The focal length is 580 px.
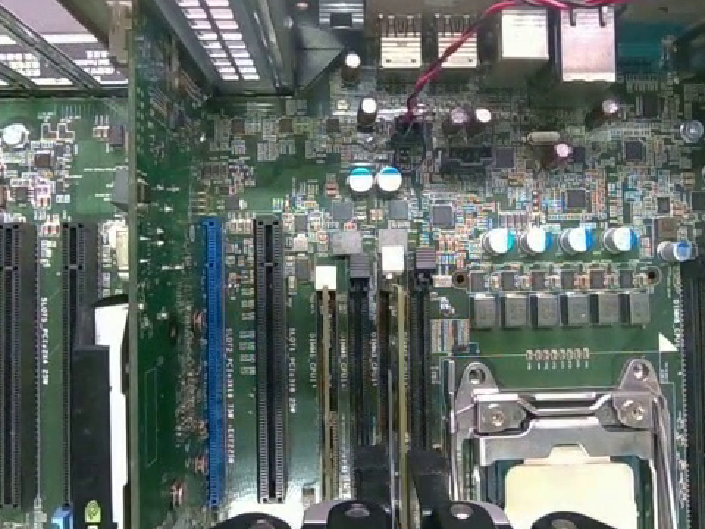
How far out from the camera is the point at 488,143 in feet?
0.64

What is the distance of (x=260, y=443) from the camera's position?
0.622 feet

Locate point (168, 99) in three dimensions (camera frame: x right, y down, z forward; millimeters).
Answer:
(-45, -41, 143)

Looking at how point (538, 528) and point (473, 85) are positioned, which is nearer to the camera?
point (538, 528)

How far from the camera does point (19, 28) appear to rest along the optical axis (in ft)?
0.47

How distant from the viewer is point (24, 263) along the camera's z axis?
18.7 centimetres

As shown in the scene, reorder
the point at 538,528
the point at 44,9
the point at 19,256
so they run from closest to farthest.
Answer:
1. the point at 538,528
2. the point at 44,9
3. the point at 19,256

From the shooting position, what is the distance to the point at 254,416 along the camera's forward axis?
0.19 m

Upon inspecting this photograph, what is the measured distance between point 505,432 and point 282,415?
73 mm

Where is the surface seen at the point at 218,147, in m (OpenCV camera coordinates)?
(-0.045, -0.039, 0.194)

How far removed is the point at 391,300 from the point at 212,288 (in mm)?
58

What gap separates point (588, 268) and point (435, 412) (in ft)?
0.23

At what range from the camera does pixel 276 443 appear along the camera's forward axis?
0.623ft

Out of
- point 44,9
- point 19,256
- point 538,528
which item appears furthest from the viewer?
point 19,256

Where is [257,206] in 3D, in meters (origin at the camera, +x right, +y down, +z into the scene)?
(-0.032, -0.019, 0.195)

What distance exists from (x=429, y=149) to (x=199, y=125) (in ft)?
0.25

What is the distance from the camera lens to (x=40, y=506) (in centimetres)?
19.1

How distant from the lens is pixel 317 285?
0.18 metres

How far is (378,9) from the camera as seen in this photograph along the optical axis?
0.566ft

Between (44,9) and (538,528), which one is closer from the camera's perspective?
(538,528)

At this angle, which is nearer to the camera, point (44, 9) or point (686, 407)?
point (44, 9)

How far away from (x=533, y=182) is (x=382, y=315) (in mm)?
68

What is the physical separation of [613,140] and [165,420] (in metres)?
0.17
